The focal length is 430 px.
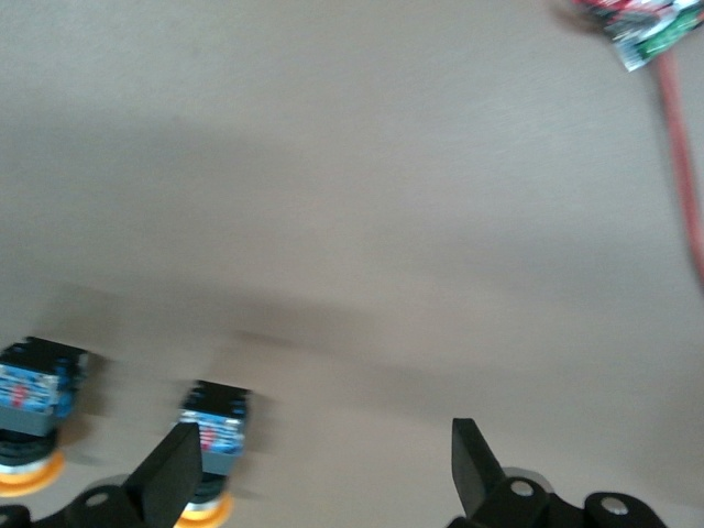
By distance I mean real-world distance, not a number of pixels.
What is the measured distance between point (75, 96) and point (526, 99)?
21.8cm

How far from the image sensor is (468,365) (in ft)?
0.830

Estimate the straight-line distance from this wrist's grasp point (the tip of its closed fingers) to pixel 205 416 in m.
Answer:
0.095

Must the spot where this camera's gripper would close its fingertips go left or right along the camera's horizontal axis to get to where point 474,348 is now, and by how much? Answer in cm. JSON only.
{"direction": "right", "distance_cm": 8.0}

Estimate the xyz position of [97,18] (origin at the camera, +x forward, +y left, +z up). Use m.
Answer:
(0.192, 0.117, 0.114)

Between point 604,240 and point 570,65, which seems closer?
point 570,65

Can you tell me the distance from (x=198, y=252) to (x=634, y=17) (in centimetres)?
23.6

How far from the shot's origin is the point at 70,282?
229 mm

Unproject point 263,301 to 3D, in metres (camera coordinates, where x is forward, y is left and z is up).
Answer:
(0.236, 0.051, -0.018)

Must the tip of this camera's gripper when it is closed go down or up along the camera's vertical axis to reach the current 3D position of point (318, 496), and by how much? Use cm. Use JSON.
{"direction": "down", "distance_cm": 8.7}

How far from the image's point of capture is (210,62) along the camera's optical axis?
7.85 inches

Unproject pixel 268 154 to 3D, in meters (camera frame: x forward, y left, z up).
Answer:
(0.213, 0.043, 0.057)

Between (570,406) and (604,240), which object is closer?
(604,240)

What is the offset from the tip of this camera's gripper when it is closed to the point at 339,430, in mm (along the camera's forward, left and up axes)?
(99, 0, -38)

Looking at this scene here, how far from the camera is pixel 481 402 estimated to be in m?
0.261

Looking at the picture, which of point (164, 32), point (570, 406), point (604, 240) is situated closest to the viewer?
point (164, 32)

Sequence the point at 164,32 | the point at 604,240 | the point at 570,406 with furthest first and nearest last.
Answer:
the point at 570,406, the point at 604,240, the point at 164,32

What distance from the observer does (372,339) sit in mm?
246

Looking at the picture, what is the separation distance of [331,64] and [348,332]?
0.140 meters

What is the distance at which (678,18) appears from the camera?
7.47 inches

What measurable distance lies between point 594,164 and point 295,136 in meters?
0.155

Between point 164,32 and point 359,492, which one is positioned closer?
point 164,32

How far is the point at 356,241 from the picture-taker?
0.748 ft

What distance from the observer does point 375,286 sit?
0.775 ft

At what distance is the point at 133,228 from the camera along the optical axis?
0.726 ft

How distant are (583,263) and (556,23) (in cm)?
12.3
